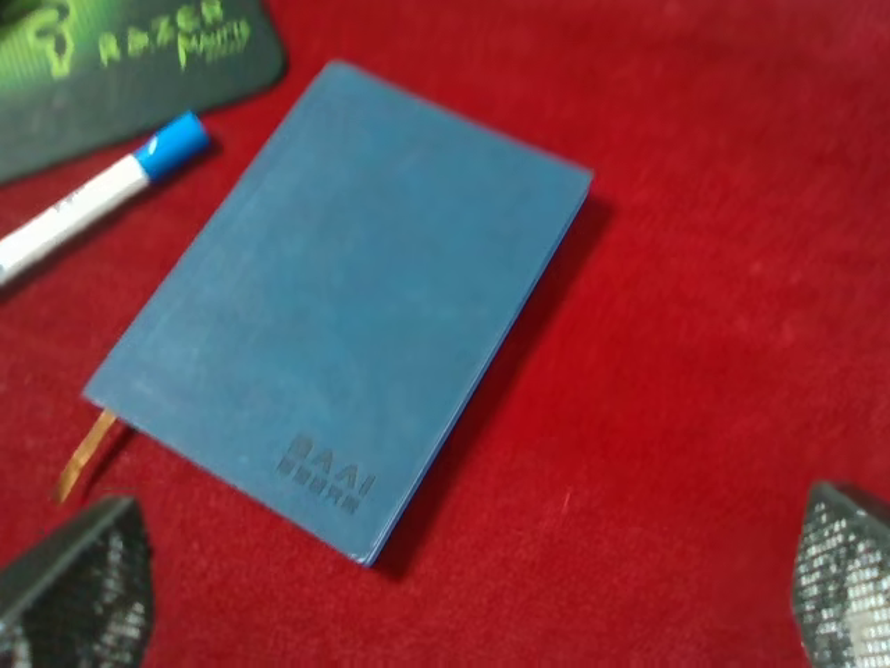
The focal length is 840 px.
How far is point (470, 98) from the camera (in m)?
0.454
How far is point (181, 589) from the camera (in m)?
0.374
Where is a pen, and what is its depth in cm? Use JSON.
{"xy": [184, 138], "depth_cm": 43.6}
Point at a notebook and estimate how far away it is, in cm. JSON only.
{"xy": [308, 358], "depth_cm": 38.7}
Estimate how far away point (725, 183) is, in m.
0.427
